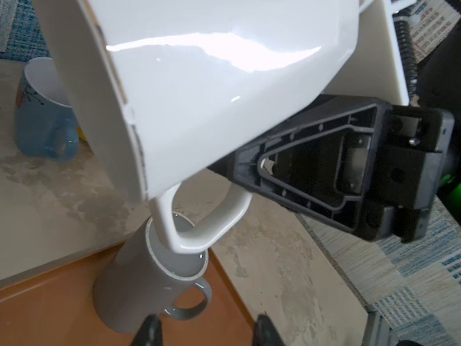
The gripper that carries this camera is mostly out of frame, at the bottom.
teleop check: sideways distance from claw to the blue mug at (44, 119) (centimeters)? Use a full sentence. With respect to the gripper tips, the lateral displacement of the blue mug at (44, 119) is 18.9 cm left.
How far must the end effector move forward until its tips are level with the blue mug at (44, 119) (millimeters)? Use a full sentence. Looking down the gripper's axis, the fingertips are behind the blue mug at (44, 119) by 274 mm.
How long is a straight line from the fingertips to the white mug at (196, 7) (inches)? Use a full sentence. The white mug at (196, 7) sits 3.5 in from the gripper's fingertips.
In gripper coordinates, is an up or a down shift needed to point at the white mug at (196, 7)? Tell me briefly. The gripper should go up.
